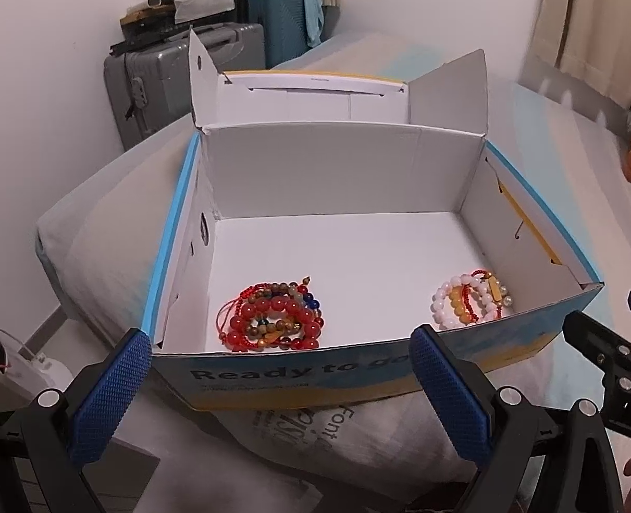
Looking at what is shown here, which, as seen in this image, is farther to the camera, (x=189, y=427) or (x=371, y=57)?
(x=371, y=57)

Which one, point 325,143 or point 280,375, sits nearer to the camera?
point 280,375

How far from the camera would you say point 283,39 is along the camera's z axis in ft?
2.93

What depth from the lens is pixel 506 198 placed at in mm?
315

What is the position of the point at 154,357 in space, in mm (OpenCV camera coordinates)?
(-78, 51, 138)

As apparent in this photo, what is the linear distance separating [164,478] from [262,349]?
670 millimetres

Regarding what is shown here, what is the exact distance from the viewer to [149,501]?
0.55 m

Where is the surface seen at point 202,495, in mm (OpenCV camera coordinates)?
(-254, 592, 590)

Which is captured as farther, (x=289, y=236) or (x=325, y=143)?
(x=289, y=236)

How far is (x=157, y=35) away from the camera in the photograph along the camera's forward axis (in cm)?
59.0

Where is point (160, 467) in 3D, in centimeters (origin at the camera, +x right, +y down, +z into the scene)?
(-37.3, 54.5, 61.6)

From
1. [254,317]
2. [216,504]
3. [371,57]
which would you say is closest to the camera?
[254,317]

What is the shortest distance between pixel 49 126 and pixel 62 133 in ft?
0.17

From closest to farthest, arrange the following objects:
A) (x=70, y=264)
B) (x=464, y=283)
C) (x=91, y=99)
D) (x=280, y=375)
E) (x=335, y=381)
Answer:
(x=280, y=375), (x=335, y=381), (x=464, y=283), (x=70, y=264), (x=91, y=99)

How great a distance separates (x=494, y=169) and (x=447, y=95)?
159 millimetres

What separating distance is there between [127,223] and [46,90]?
0.58 meters

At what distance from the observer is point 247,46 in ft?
2.57

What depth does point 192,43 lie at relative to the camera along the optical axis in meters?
0.27

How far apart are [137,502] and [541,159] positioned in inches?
51.14

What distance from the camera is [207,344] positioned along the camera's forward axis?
0.26 meters

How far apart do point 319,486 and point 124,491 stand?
461 millimetres

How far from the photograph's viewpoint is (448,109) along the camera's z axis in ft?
1.36

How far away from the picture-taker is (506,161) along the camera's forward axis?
0.30 m
